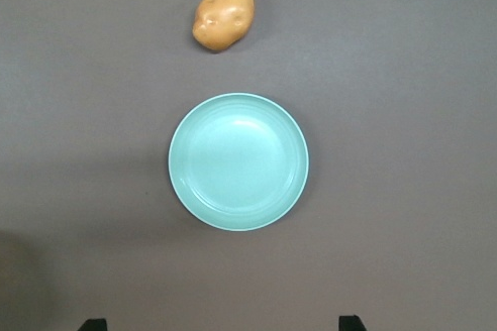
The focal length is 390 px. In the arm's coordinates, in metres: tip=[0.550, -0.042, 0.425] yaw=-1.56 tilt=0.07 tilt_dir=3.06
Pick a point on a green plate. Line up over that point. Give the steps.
Green plate: pixel (238, 161)
Spot straight below the gripper: (248, 158)
Offset right in the image ≈ -0.014 m
Offset up in the image ≈ -0.005 m
Image right, in the arm's axes = (cos(yaw), sin(yaw)) = (cos(-1.56), sin(-1.56)) = (0.011, -1.000)
Image up, in the arm's axes = (-sin(yaw), cos(yaw)) = (1.000, 0.011)
Move = offset right × image right + offset up × image up = -0.014 × (0.011, -1.000) + (-0.005) × (1.000, 0.011) = (-0.005, 0.014) m
Goal = tip + move = (0.550, -0.042) + (-0.005, 0.014) = (0.545, -0.028) m
Distance to move = √((-0.005)² + 0.014²) = 0.015 m
Lined up before moving (within 0.02 m)? 0.015 < 0.02, so yes
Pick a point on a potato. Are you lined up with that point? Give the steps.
Potato: pixel (224, 16)
Spot straight below the gripper: (248, 158)
Offset right in the image ≈ -0.024 m
Offset up in the image ≈ 0.188 m
Image right, in the arm's axes = (cos(yaw), sin(yaw)) = (cos(-1.56), sin(-1.56)) = (0.011, -1.000)
Image up, in the arm's axes = (-sin(yaw), cos(yaw)) = (1.000, 0.011)
Move = offset right × image right + offset up × image up = -0.024 × (0.011, -1.000) + 0.188 × (1.000, 0.011) = (0.188, 0.026) m
Goal = tip + move = (0.550, -0.042) + (0.188, 0.026) = (0.738, -0.016) m
Distance to move = √(0.188² + 0.026²) = 0.190 m
Lined up (within 0.02 m)? 0.190 ≥ 0.02, so no
